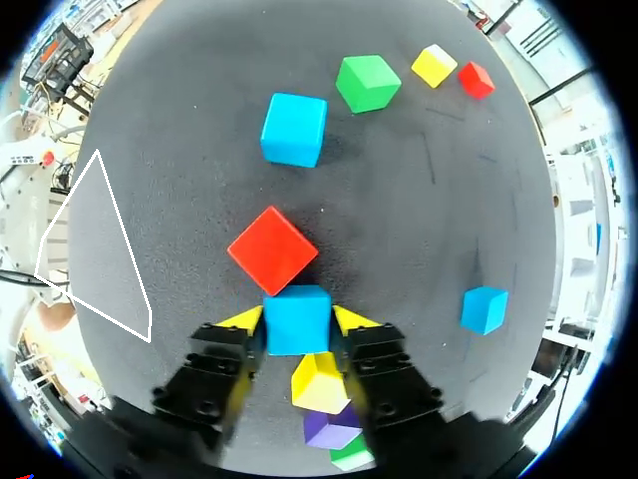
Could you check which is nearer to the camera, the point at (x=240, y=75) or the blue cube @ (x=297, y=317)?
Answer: The blue cube @ (x=297, y=317).
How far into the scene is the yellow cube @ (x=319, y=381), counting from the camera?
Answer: 8.6 centimetres.
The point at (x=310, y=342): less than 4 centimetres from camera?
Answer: No.
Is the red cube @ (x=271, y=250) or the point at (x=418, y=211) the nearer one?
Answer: The red cube @ (x=271, y=250).
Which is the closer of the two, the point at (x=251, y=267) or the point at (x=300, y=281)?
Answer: The point at (x=251, y=267).
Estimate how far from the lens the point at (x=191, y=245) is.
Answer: 11.6 centimetres.
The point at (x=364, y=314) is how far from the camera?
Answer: 12.0 centimetres.
